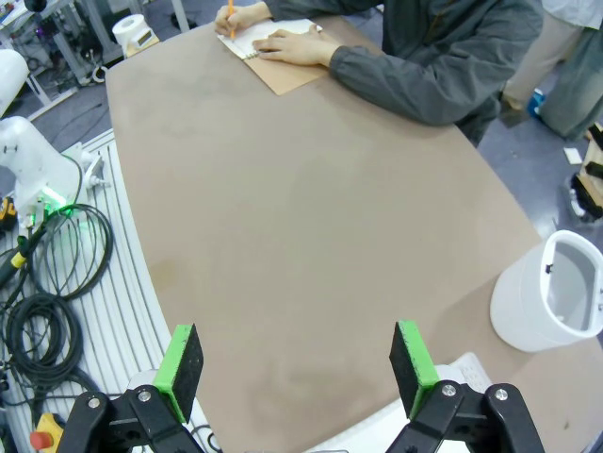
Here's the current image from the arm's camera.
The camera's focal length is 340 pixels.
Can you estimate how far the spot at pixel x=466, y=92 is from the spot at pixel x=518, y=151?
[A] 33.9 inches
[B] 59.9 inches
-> [B]
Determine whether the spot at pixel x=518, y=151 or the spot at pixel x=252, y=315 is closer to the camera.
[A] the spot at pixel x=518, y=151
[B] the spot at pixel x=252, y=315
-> [B]
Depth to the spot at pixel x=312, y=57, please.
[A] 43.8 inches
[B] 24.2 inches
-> [B]
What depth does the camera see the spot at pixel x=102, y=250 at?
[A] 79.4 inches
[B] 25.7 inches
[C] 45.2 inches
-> [B]
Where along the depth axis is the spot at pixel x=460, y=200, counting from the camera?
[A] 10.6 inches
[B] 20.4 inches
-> [B]
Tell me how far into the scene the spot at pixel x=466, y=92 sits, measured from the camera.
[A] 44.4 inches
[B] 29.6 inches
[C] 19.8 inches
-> [C]
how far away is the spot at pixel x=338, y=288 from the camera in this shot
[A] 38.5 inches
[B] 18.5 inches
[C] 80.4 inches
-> [B]
